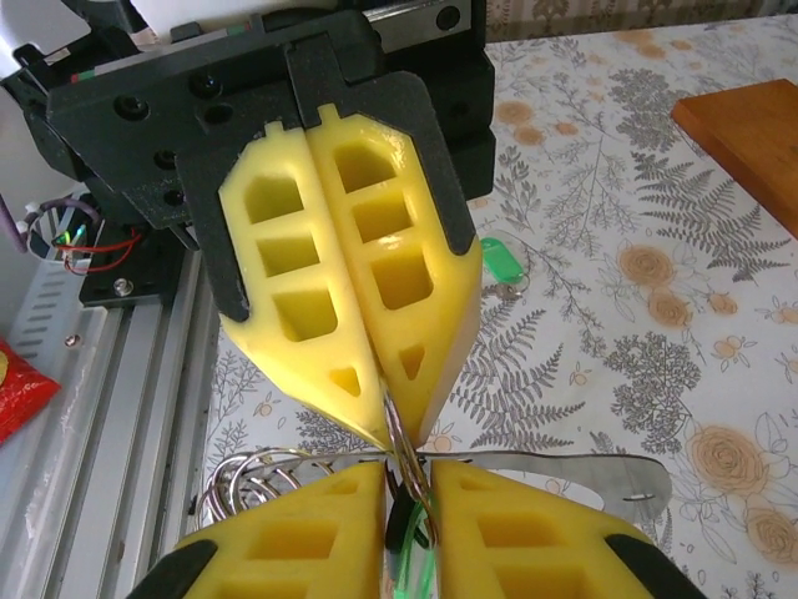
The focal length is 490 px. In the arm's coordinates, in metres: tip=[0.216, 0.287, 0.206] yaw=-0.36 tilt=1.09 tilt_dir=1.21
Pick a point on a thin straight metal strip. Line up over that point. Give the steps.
Thin straight metal strip: at (84, 570)
Spot straight below the gripper: (408, 484)
Offset right in the picture: about -0.178 m
Offset up in the picture: about 0.016 m, after correcting for the viewing angle (in raw pixels, the point is below the landing spot)
Picture right, in the arm's axes = (cos(yaw), sin(yaw)) = (cos(-0.36), sin(-0.36)) = (0.936, -0.352)
Picture up, in the arm's axes = (-sin(yaw), cos(yaw)) = (0.352, 0.936)
Move = offset right * picture right + offset up * picture up = -0.178 * (0.936, -0.352) + 0.016 * (0.352, 0.936) = (-0.161, 0.078) m
New position = tip + move = (0.216, 0.287) + (-0.161, 0.078) = (0.055, 0.365) m
Length of the move = sqrt((-0.161)^2 + 0.078^2) = 0.179 m
Lined up before the move (within 0.02 m)? 0.179 >= 0.02, so no
